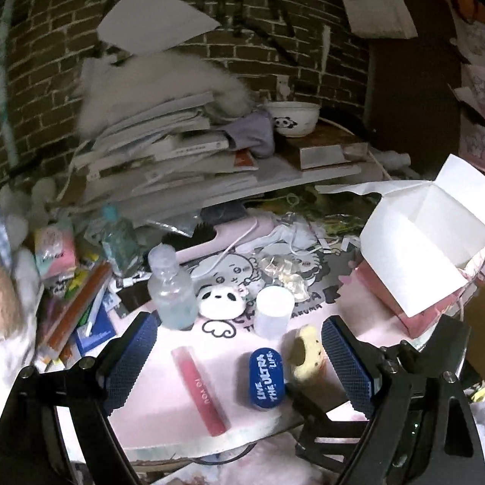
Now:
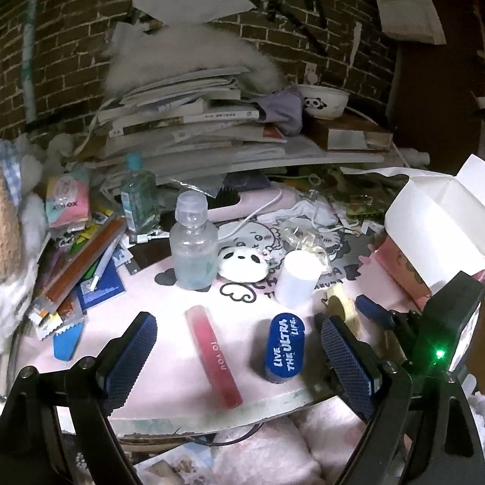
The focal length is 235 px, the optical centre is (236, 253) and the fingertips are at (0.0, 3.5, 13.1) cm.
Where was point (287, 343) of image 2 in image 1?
[267, 377]
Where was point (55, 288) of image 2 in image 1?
[54, 336]
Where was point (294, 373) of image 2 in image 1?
[276, 403]
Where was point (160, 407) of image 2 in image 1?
[156, 436]
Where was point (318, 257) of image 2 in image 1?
[295, 285]
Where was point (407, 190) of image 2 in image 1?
[379, 210]
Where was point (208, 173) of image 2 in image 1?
[183, 210]
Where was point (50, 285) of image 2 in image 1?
[50, 333]
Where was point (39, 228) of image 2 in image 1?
[32, 283]
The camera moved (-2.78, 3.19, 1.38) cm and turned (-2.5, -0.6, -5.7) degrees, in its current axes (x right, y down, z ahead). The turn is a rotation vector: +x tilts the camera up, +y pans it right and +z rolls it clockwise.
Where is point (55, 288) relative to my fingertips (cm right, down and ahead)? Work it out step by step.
Match in image 1: (54, 336)
Lens distortion: too large to triangulate
Estimated depth ≈ 20.7 cm
Right of the camera ≈ -20.7 cm
Down from the camera ≈ 4.0 cm
Offset = (right, down, depth) - fingertips = (-20.7, 4.0, 20.7) - (0.0, 3.5, 13.1) = (-20.7, 0.5, 7.6) cm
Would closing now pinch that exact spot? no
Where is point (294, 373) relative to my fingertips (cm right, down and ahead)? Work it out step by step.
Match in image 1: (276, 403)
Lens distortion: too large to triangulate
Estimated depth ≈ 16.8 cm
Right of the camera ≈ 4.6 cm
Down from the camera ≈ 9.7 cm
Offset = (right, down, depth) - fingertips = (4.6, 9.7, 16.8) - (0.0, 3.5, 13.1) = (4.6, 6.2, 3.7) cm
Would closing now pinch that exact spot? no
